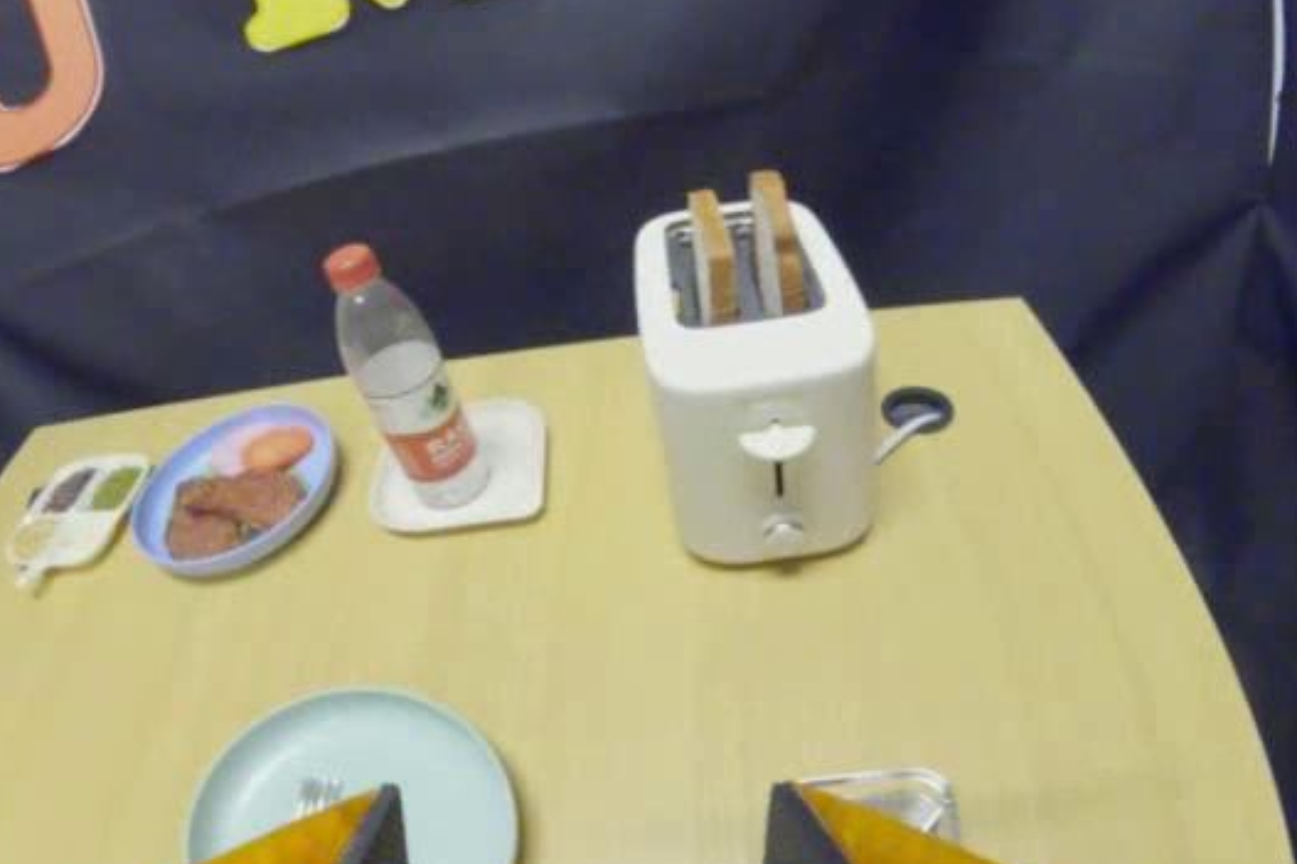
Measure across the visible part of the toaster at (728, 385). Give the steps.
Real span: about 11.4 cm
Edge pixels: (650, 391), (871, 375)
Span in the image = sqrt((871 - 650)^2 + (391 - 375)^2) = 222 px
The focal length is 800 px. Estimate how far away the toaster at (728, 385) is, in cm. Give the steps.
Depth = focal length * real span / span in the image = 800 * 11.4 / 222 = 41.1 cm
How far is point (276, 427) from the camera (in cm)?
69.2
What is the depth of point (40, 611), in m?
0.584
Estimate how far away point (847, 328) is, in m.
0.392
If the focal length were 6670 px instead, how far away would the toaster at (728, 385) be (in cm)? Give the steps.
Depth = focal length * real span / span in the image = 6670 * 11.4 / 222 = 342.5 cm
